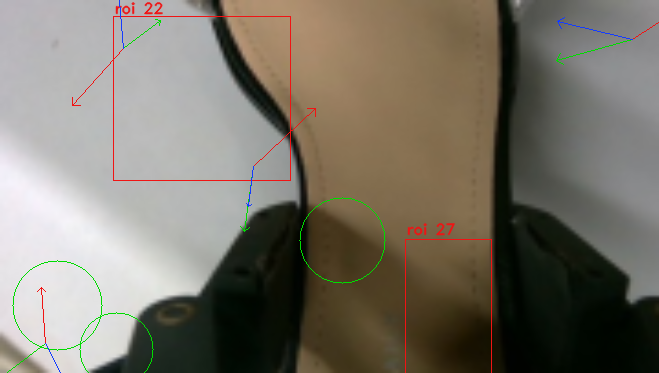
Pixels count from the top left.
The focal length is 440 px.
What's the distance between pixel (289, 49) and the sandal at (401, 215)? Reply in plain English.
45 millimeters
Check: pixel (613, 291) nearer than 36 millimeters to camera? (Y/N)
N.
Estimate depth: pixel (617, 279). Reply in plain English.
About 65 millimeters.
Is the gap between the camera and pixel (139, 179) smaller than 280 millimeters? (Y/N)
Y.
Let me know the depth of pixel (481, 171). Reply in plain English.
Estimated at 90 millimeters.
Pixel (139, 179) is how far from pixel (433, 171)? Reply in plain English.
I'd say 132 millimeters.
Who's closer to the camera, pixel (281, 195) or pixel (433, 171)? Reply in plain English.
Pixel (433, 171) is closer.
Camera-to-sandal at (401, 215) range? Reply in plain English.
Maybe 89 millimeters.
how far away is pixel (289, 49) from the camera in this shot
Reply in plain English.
Around 100 millimeters.
